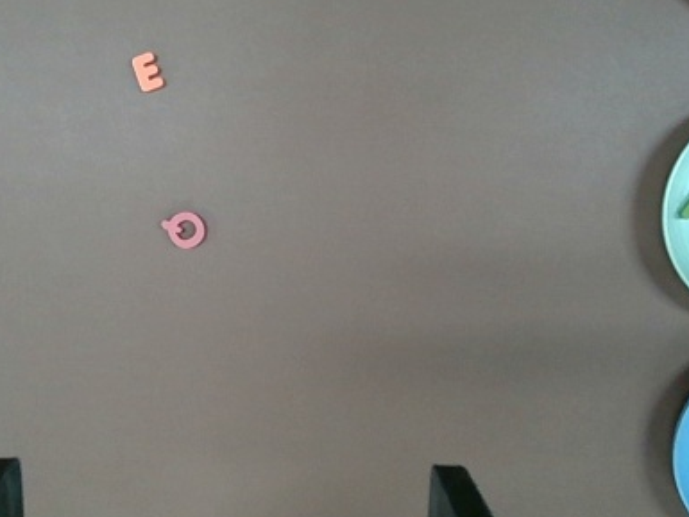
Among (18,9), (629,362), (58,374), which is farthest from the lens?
(629,362)

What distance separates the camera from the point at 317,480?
660 millimetres

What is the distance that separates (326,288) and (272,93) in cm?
18.2

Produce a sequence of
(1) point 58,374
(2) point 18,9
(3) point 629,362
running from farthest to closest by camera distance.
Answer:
(3) point 629,362 > (1) point 58,374 > (2) point 18,9

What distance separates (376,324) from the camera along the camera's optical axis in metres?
0.645

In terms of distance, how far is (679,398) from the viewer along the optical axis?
0.677 meters

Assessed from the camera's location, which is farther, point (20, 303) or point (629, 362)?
point (629, 362)

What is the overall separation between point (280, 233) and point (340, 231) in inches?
2.16

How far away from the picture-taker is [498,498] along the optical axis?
676 mm

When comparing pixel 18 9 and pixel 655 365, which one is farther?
pixel 655 365

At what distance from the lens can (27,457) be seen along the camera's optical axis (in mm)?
635

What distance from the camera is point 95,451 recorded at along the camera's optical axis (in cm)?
63.9

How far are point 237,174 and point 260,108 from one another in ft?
0.205

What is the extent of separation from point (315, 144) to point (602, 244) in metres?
0.274

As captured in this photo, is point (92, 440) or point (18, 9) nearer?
point (18, 9)

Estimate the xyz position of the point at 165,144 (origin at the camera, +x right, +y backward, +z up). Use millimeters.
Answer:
(-161, -608, 103)

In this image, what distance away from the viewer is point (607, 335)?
2.177 feet

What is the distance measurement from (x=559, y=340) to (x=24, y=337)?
49.4 cm

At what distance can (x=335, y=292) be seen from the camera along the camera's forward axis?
0.638m

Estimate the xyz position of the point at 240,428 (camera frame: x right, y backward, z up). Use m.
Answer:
(-0.098, -0.647, -0.159)

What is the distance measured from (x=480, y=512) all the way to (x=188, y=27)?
552 millimetres

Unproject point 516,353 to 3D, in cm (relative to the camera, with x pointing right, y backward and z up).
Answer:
(15.5, -65.9, -8.7)

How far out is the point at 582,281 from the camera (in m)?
0.655
